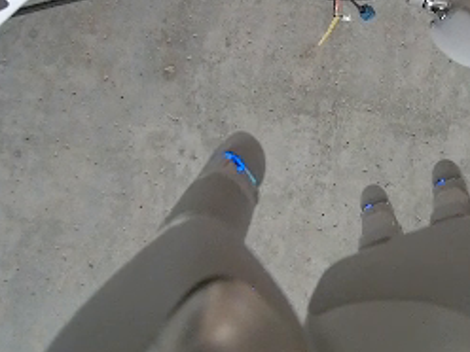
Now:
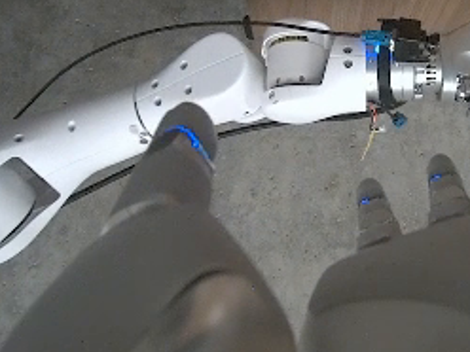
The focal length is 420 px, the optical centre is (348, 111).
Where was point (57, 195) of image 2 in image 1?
[6, 4]
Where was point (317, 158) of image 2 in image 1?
[297, 23]
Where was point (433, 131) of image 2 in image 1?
[419, 24]
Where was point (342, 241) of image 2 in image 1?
[306, 111]
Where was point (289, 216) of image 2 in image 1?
[259, 74]
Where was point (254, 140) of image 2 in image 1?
out of view
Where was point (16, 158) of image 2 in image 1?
out of view
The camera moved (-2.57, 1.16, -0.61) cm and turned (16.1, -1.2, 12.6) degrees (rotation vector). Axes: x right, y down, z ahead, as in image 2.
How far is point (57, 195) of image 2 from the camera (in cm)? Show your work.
In image 1: (6, 4)
Lens distortion: small, but non-square pixels can throw off triangulation
Estimated depth ≈ 39.9 cm
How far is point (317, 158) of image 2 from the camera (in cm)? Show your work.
In image 1: (297, 23)
Lens distortion: small, but non-square pixels can throw off triangulation
Estimated depth ≈ 83.4 cm
